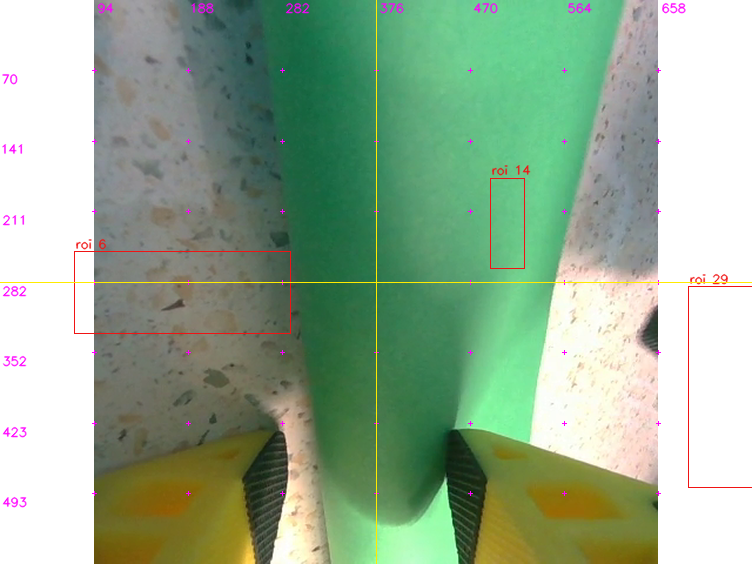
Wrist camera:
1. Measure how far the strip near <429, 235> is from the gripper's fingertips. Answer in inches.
about 2.0 inches
